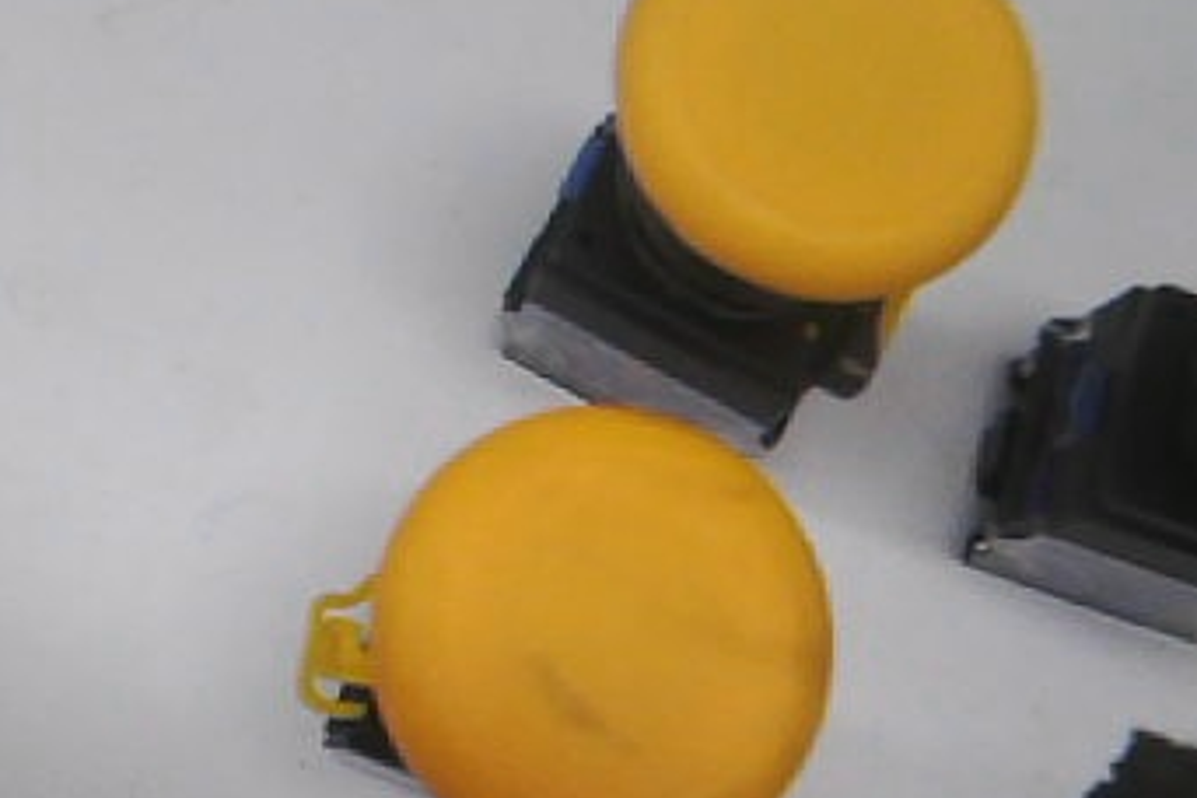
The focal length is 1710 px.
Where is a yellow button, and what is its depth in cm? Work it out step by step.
Position in the image: (824, 64)
Endpoints: (617, 94), (1034, 94)
Size in pixels = 1034 - 617 = 417 px
True size ~ 3.7 cm
Distance = focal length * true size / size in pixels = 1710 * 3.7 / 417 = 15.2 cm
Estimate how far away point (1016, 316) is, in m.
0.229
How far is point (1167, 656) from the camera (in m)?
0.221
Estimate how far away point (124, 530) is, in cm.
20.9
